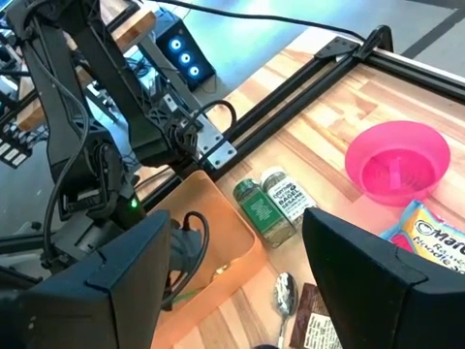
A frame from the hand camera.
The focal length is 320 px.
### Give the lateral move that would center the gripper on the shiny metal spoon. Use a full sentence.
In the left-right direction, the shiny metal spoon is displaced from the claw by 80 mm right.

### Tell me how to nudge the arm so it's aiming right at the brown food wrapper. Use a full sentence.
The lateral and vertical move bringing the gripper in line with the brown food wrapper is 108 mm right and 255 mm down.

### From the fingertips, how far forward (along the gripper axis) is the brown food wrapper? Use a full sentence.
Ignoring sideways offset, the brown food wrapper is ahead of the fingertips along the tool axis by 184 mm.

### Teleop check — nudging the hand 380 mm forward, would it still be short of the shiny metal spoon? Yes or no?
no

